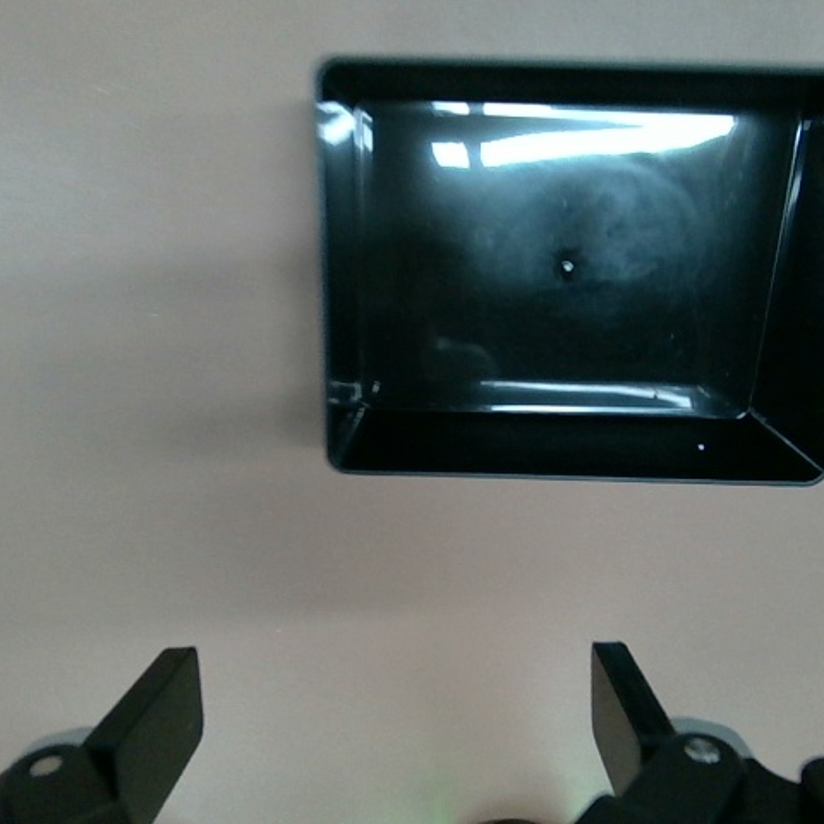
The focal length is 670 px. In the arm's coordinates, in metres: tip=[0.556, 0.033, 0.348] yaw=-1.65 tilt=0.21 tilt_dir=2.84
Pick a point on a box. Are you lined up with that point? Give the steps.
Box: at (574, 450)
Spot straight below the gripper: (442, 344)
Gap right in the image ≈ 0.092 m
Gap up in the image ≈ -0.062 m
Image right, in the arm's axes = (cos(yaw), sin(yaw)) = (cos(-1.65), sin(-1.65)) = (-0.079, -0.997)
Image up, in the arm's axes = (-sin(yaw), cos(yaw)) = (0.997, -0.079)
Move = gap right * image right + gap up * image up = 0.092 * (-0.079, -0.997) + (-0.062) * (0.997, -0.079) = (-0.069, -0.087) m
New position = tip + move = (0.556, 0.033) + (-0.069, -0.087) = (0.487, -0.054) m
Length of the move = sqrt((-0.069)^2 + (-0.087)^2) = 0.111 m
Lined up (within 0.02 m)? 0.111 >= 0.02, so no
